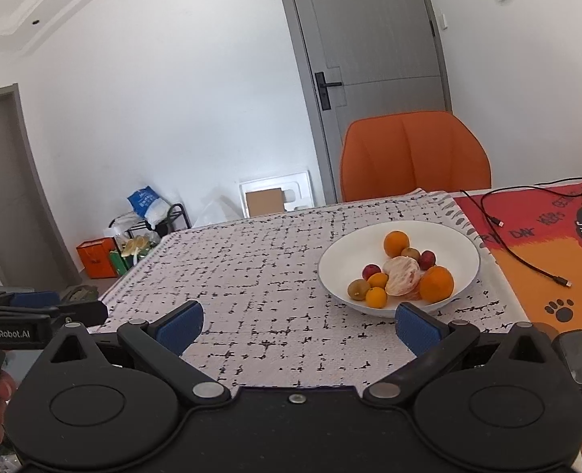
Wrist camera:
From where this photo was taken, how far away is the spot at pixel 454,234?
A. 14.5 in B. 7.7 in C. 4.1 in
A. 14.5 in
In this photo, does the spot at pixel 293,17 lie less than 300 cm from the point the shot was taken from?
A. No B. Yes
B. Yes
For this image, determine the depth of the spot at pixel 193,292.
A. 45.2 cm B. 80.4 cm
A. 45.2 cm
